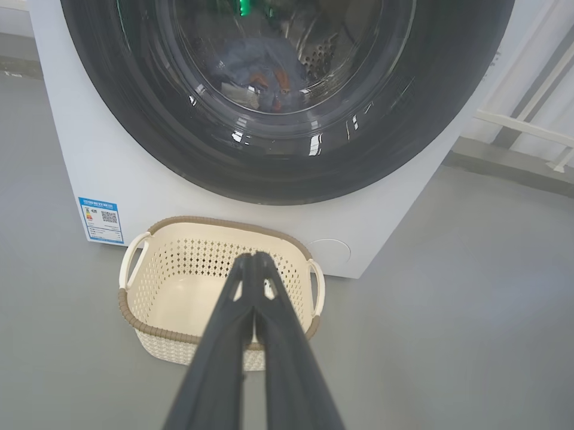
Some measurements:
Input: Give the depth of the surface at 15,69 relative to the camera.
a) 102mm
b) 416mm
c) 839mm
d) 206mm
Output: c
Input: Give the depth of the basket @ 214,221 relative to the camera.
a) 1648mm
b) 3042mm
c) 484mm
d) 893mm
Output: c
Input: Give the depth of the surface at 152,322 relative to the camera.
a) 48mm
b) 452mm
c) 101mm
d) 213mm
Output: b
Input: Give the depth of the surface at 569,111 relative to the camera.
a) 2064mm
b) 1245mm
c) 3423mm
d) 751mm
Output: b
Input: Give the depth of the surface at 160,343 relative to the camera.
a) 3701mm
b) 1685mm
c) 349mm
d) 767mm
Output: c
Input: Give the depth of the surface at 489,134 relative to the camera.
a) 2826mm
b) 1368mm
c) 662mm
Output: b
